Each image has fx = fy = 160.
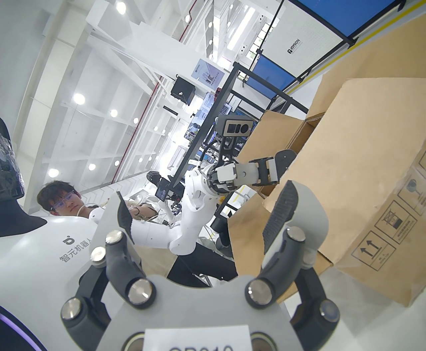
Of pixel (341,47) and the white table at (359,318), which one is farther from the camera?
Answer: Looks like pixel (341,47).
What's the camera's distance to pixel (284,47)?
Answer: Depth: 271.4 cm.
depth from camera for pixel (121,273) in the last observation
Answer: I'd estimate 6.3 cm.
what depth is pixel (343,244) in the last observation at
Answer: About 16.6 cm.
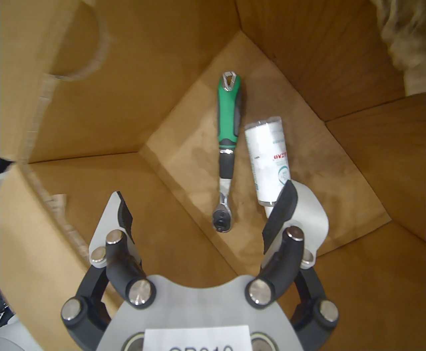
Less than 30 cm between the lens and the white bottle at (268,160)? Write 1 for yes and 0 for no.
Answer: 1
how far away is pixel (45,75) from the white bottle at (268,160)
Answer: Estimated: 19.6 cm.
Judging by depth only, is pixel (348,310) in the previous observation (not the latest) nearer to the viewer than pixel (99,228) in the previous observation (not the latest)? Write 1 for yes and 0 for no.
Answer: 0
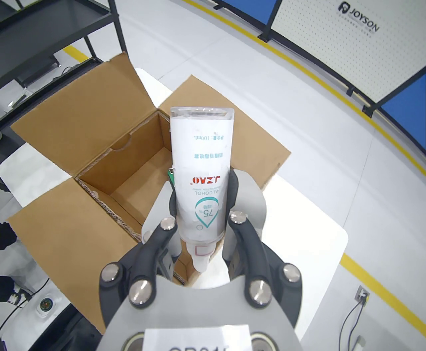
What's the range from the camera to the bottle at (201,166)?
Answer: 9.7 cm from the camera.
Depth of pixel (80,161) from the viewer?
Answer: The depth is 29.9 cm.
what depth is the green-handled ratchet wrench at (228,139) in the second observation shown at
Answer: The green-handled ratchet wrench at (228,139) in the second observation shown sits about 19.3 cm away.
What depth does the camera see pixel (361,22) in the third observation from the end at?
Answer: Somewhere near 168.8 cm.
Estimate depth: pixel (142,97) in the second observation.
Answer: 17.4 cm.
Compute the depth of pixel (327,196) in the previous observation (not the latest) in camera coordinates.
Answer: That's 18.9 cm.
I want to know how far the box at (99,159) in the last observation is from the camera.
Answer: Depth: 32.1 cm.
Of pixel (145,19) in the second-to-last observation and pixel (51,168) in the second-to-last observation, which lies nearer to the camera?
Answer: The nearer one is pixel (145,19) in the second-to-last observation.
